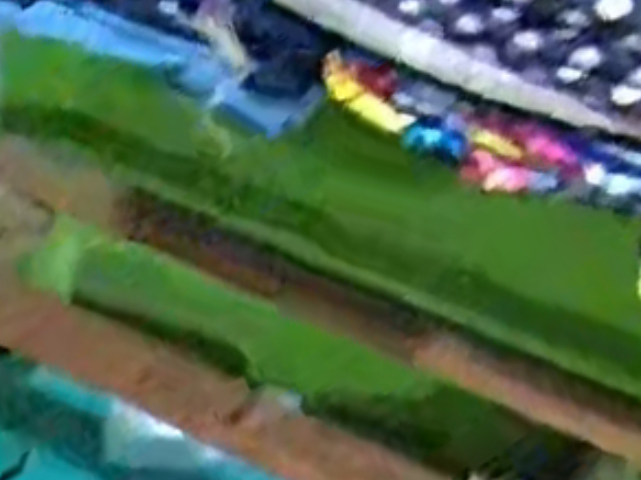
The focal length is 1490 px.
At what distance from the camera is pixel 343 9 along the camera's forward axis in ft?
1.96

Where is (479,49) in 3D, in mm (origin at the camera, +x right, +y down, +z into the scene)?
(62, -74, 579)

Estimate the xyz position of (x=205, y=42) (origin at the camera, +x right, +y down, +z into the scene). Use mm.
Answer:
(-51, -87, 651)

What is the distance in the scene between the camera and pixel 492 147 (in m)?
0.62

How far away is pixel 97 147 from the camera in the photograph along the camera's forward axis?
126.2cm

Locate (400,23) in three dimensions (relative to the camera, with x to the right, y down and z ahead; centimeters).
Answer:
(3.2, -8.6, 58.9)

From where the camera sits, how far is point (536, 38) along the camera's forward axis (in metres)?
0.56

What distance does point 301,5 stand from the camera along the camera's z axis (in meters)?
0.60

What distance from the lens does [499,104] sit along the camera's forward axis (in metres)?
0.61

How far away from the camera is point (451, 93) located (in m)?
0.61

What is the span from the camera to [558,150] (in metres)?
0.60

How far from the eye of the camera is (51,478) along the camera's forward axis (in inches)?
44.43
